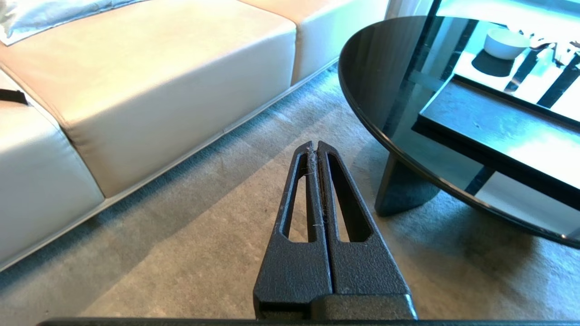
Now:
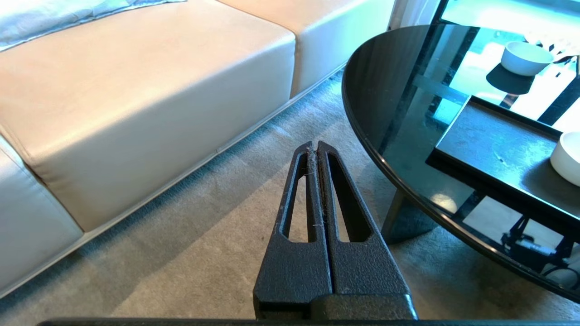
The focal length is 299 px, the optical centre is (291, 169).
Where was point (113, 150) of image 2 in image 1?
[134, 120]
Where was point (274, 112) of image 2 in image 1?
[276, 99]
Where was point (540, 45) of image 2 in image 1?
[521, 33]
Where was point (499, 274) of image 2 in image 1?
[484, 243]
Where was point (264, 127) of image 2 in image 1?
[266, 113]
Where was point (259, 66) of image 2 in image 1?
[263, 51]
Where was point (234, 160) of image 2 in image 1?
[238, 143]
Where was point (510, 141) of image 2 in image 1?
[487, 111]
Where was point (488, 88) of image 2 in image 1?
[473, 71]
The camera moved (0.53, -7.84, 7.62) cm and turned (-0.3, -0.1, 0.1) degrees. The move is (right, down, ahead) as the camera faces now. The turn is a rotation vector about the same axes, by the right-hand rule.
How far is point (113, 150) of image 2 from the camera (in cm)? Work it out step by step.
Match in image 1: (134, 120)
Lens distortion: small
Without the rotation = (134, 120) rotated by (0.3, 0.1, -0.1) degrees = (134, 119)
Disparity in y = 119 - 150 = -31 px
Pixels from centre = 119 - 169 = -50 px
Depth = (focal length × move down - pixels from centre × move ahead) / disparity = (299 × (-7.84) - (-50) × 7.62) / (-31) = (-2344.16 - (-381)) / (-31) = -1963.16 / (-31) = 63.3 cm
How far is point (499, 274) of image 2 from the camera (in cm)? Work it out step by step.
Match in image 1: (484, 243)
Lens distortion: small
Without the rotation = (484, 243) rotated by (0.3, 0.1, -0.1) degrees = (485, 241)
Disparity in y = 241 - 274 = -33 px
Pixels from centre = 241 - 169 = 72 px
Depth = (focal length × move down - pixels from centre × move ahead) / disparity = (299 × (-7.84) - 72 × 7.62) / (-33) = (-2344.16 - 548.64) / (-33) = -2892.8 / (-33) = 87.7 cm
